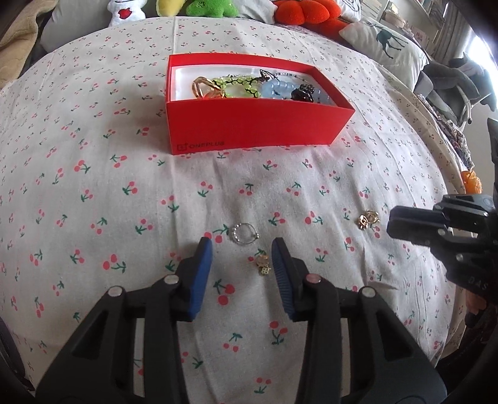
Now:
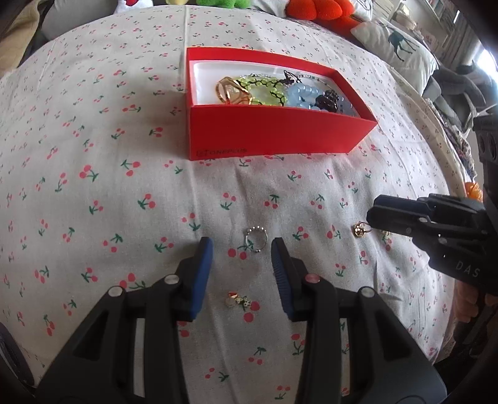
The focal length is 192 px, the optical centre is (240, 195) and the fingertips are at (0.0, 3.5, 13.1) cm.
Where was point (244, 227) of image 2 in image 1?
[219, 213]
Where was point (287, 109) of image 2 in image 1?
[257, 100]
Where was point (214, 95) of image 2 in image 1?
[192, 94]
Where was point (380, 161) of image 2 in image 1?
[365, 151]
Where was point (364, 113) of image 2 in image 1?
[341, 102]
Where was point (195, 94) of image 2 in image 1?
[174, 94]
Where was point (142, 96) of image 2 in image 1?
[132, 101]
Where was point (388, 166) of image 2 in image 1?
[374, 155]
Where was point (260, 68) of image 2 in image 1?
[239, 69]
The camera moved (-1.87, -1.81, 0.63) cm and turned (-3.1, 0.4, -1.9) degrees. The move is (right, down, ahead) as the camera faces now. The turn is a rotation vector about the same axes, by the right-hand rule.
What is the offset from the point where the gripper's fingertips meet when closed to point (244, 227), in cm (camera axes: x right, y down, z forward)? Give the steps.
Match in image 1: (219, 213)
Lens distortion: small
With the camera's turn undone = (219, 213) rotated by (3.1, -0.4, 1.9) degrees = (217, 202)
Parallax in x = 217 - 244 = -27 px
Pixels from centre = 217 - 240 = -23 px
Depth = (focal length × move right - pixels from centre × move ahead) / parallax = (192 × (-1.87) - (-23) × 0.63) / (-27) = (-359.04 - (-14.49)) / (-27) = -344.55 / (-27) = 12.8 cm
Right of the camera = (x - centre x) × depth / focal length = (244 - 240) × 12.8 / 192 = 0.3 cm
Down from the camera = (y - centre y) × depth / focal length = (227 - 195) × 12.8 / 192 = 2.1 cm
Offset = (right, down, depth) - fingertips = (0.3, 2.1, 12.8) - (0.0, 3.5, 13.1) = (0.3, -1.4, -0.3) cm
Between the fingers? maybe
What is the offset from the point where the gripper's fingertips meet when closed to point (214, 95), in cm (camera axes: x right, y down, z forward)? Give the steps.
Match in image 1: (192, 94)
Lens distortion: too large to triangulate
Estimated depth ≈ 13.6 cm
Right of the camera ≈ -2.1 cm
Down from the camera ≈ -7.9 cm
Offset = (right, down, depth) - fingertips = (-2.1, -7.9, 13.6) - (0.0, 3.5, 13.1) = (-2.1, -11.4, 0.5) cm
Between the fingers? no
